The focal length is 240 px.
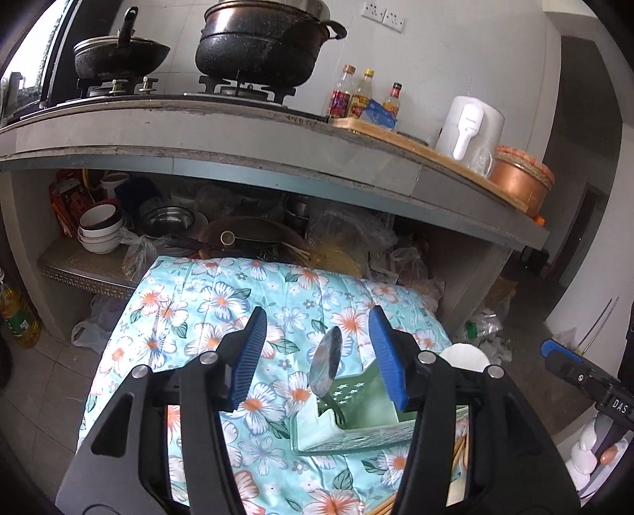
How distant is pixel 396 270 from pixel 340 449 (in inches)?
24.26

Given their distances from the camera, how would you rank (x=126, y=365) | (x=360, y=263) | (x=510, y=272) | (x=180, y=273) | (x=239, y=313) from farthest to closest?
(x=510, y=272) → (x=360, y=263) → (x=180, y=273) → (x=239, y=313) → (x=126, y=365)

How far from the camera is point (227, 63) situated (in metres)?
0.32

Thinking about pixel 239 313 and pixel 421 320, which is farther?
pixel 421 320

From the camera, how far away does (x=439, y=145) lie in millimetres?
773

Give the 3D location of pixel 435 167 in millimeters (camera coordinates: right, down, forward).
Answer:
(190, -137, 347)

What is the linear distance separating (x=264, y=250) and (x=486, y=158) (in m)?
0.70

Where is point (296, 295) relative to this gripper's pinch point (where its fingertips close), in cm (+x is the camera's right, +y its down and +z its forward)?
(-3.4, 3.5, 25.6)

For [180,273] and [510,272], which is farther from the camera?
[510,272]

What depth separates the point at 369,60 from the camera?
2.211 ft

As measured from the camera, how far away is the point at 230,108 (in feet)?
0.84

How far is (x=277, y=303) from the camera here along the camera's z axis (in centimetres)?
36.7

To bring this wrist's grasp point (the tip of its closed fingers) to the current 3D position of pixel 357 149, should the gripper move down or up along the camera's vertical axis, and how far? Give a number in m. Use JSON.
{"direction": "up", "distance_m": 0.177}

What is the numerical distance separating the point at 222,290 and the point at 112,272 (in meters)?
0.41

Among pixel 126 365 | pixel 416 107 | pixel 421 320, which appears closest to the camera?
pixel 126 365

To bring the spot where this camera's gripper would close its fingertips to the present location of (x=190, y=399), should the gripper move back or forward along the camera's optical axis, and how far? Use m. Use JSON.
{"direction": "back", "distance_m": 0.078}

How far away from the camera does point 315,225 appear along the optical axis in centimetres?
62.0

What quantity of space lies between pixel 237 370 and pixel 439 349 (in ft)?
1.37

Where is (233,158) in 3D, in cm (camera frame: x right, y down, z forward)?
(-11.3, -12.4, 29.2)

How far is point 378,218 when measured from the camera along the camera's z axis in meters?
0.56

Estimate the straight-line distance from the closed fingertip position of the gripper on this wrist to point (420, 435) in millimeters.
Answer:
91

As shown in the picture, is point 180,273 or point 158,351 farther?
point 180,273

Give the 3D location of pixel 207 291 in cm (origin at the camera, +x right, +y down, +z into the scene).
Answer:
(-17.1, 6.0, 34.4)

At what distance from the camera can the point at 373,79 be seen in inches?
28.20

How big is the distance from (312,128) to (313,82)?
597 millimetres

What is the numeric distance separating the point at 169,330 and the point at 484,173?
0.84m

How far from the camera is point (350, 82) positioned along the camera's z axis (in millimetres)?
685
